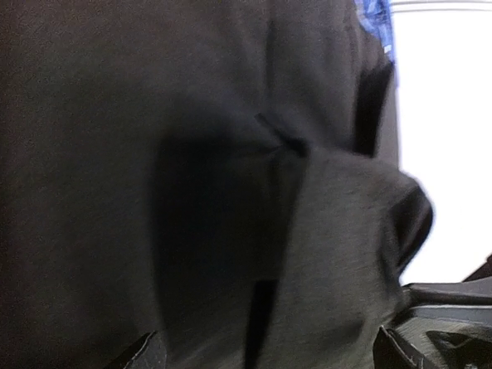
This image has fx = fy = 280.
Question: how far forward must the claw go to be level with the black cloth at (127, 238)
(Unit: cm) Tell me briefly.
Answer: Close to 1.9 cm.

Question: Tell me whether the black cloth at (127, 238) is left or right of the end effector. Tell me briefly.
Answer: I'm going with left.

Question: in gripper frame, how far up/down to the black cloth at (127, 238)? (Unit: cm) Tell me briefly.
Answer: Go 3.6 cm up.

